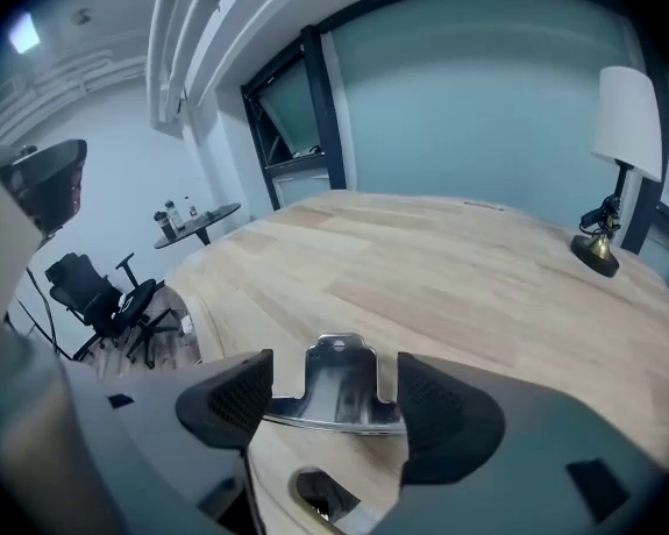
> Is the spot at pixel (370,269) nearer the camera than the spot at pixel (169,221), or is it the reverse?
the spot at pixel (370,269)
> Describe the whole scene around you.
A light wooden table fills the middle of the view, with a shiny metal piece between the gripper's two black-tipped fingers and a white-shaded lamp standing at the right. Behind it are large frosted panels in dark frames. On the left, a black office chair and a small dark table holding a few bottles or containers stand near a white wall with pipes above.
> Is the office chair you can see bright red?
No, the office chair is black.
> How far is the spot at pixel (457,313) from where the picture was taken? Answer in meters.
Around 0.180 meters.
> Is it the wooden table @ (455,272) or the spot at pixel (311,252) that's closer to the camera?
The wooden table @ (455,272) is the nearer one.
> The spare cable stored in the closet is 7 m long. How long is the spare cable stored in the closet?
7 m
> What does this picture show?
It shows a gripper over a pale wooden table with a shiny metal object between its fingers, in a white-walled room with a lamp and an office chair.
